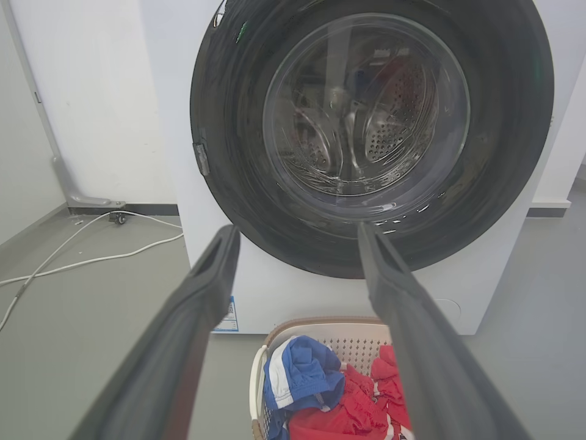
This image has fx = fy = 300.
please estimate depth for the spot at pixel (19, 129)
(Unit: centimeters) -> approximately 96.9 cm
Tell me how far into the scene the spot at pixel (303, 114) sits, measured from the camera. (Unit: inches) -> approximately 18.7 in
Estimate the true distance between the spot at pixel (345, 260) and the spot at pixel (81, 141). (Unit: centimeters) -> approximately 108.7 cm
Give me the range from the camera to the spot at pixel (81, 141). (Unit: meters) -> approximately 1.095 m
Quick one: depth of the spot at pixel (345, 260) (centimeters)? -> approximately 50.7 cm
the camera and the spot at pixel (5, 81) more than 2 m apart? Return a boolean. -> false
